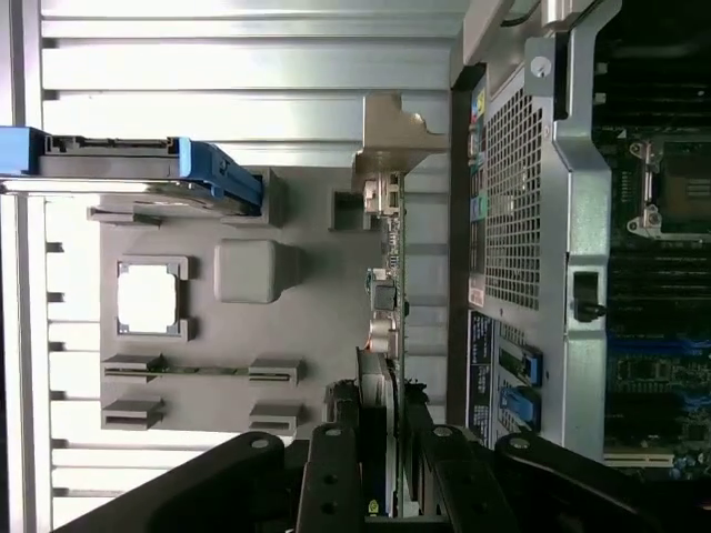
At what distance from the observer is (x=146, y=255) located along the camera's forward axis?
1.060 feet

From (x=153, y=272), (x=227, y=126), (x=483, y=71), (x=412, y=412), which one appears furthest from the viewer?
(x=227, y=126)

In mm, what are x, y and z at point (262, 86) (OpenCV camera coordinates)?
(-71, -144, 338)

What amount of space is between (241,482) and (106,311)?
0.296 m

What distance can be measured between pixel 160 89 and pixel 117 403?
0.246 metres

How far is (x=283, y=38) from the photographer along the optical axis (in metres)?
0.336

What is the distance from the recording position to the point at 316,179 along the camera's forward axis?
0.334m

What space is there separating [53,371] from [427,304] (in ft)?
1.008

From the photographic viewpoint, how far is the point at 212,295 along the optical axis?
1.101 feet

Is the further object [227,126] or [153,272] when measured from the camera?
[227,126]

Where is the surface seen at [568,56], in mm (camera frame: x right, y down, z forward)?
(91, -92, 184)

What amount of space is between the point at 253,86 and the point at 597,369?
302 mm

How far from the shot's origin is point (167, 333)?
0.326 m

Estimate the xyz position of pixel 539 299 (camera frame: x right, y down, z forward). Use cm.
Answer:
(8.4, 1.2, 19.7)

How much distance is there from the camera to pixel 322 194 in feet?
1.096

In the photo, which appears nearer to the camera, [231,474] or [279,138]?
[231,474]

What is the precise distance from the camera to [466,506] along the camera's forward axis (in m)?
0.075

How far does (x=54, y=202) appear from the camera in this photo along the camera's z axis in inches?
13.68

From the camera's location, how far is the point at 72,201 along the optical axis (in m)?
0.347

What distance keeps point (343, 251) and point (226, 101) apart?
14.9 centimetres

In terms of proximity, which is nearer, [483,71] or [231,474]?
[231,474]

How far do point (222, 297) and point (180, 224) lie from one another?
0.535ft

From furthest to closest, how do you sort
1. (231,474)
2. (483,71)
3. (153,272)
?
(153,272)
(483,71)
(231,474)
